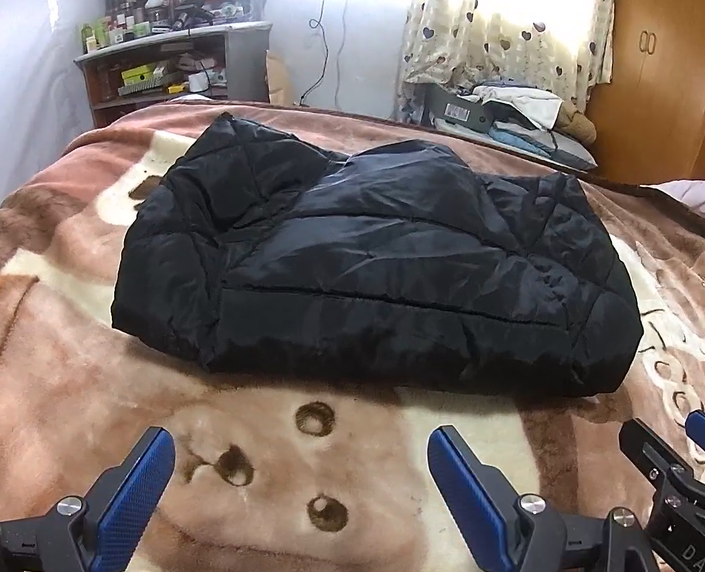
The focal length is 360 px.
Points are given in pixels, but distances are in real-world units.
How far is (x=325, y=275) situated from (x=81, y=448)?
9.90 inches

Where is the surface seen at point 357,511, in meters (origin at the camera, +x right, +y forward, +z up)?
(0.008, 0.229, -0.164)

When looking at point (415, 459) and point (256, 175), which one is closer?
point (415, 459)

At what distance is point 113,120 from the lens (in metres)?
1.23

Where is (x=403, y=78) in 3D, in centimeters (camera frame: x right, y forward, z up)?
(24.3, 135.4, 88.8)

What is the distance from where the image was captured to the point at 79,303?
1.045ft

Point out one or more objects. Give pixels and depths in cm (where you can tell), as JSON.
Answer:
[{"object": "heart-print curtain", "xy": [501, 10]}, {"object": "cluttered grey shelf", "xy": [179, 57], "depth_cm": 119.6}, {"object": "wooden wardrobe", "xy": [659, 39]}, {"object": "black quilted puffer jacket", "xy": [378, 273], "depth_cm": 26.6}]

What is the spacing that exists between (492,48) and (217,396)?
1.67m

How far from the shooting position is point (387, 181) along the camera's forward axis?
31.4cm

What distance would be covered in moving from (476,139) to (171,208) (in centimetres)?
118.7

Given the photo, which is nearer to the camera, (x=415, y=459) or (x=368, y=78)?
(x=415, y=459)

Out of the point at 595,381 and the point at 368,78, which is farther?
the point at 368,78

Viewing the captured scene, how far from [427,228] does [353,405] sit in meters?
0.16

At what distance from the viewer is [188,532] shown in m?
0.19

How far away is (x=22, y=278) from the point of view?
1.002 ft

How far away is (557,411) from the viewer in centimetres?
30.5

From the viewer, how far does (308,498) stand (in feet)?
0.76

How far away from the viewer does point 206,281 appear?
0.923ft
